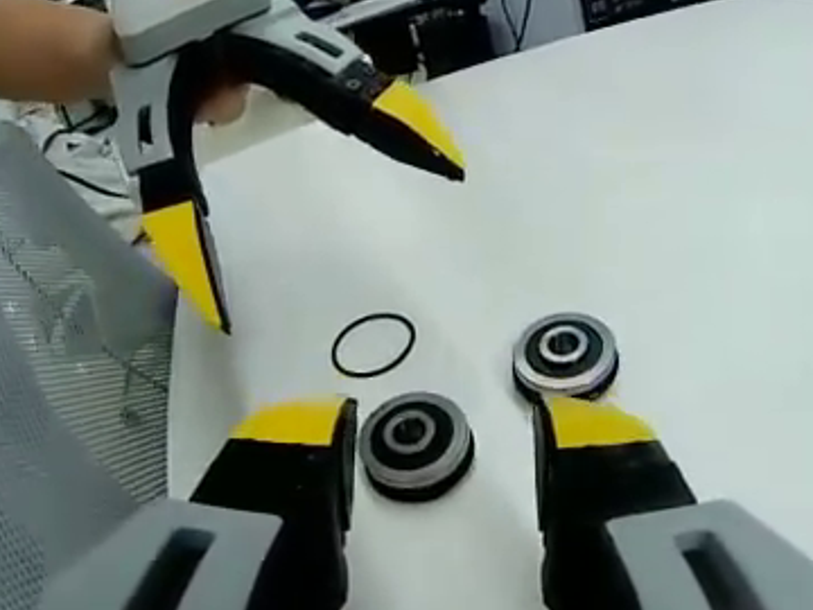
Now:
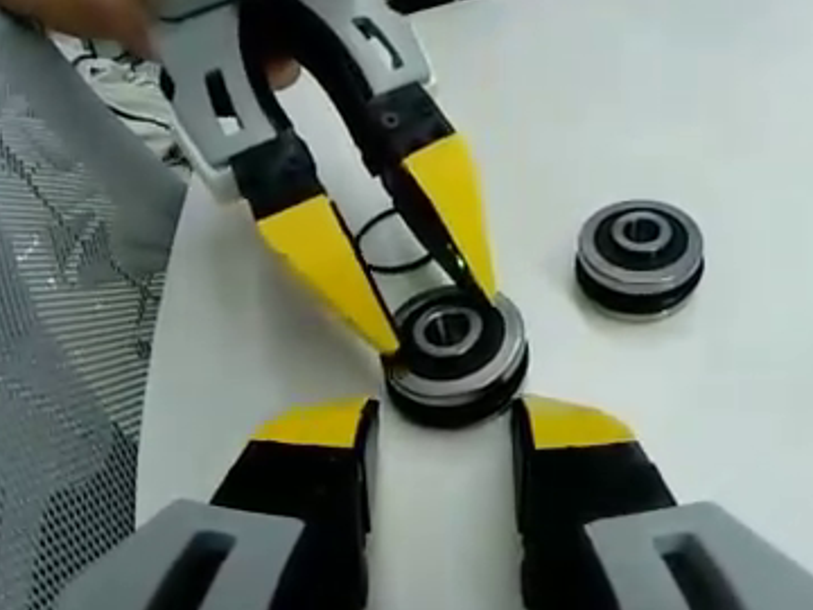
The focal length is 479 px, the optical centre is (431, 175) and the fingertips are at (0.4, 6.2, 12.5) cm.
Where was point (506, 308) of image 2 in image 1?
[457, 411]
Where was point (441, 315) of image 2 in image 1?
[404, 419]
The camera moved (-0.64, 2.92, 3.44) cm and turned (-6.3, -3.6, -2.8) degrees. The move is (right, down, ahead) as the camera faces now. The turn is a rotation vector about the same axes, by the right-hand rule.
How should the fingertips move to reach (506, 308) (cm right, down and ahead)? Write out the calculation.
Same point in image 1: (457, 411)
Lens distortion: too large to triangulate
Depth by eye: about 13.1 cm
Right of the camera: about 2.1 cm
Down from the camera: about 3.8 cm
Offset = (right, down, depth) - fingertips = (2.1, 3.8, 13.1) - (0.4, 6.2, 12.5) = (1.7, -2.4, 0.6) cm
Between the fingers? no
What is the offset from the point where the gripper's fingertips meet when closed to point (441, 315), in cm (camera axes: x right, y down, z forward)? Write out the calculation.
Same point in image 1: (404, 419)
Lens distortion: too large to triangulate
Depth by eye: about 13.1 cm
Right of the camera = (x - centre x) * depth / focal length = (441 - 431) * 13.1 / 479 = 0.3 cm
Down from the camera = (y - centre y) * depth / focal length = (315 - 175) * 13.1 / 479 = 3.8 cm
Offset = (right, down, depth) - fingertips = (0.3, 3.8, 13.1) - (0.4, 6.2, 12.5) = (-0.1, -2.4, 0.6) cm
Between the fingers? no
